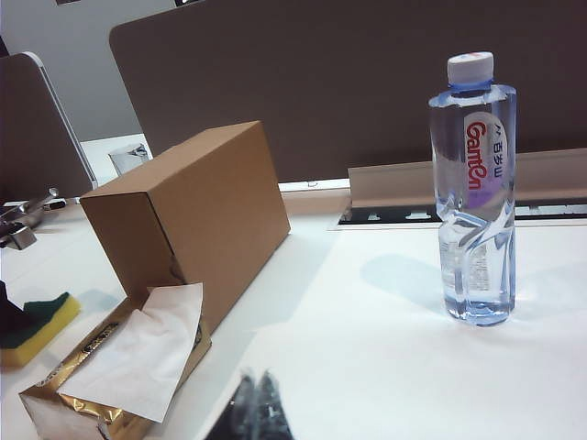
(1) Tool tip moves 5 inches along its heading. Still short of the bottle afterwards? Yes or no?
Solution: Yes
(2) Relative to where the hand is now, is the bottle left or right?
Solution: Right
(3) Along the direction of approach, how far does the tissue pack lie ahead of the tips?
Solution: About 6.7 inches
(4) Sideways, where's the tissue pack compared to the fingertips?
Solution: Left 6.0 inches
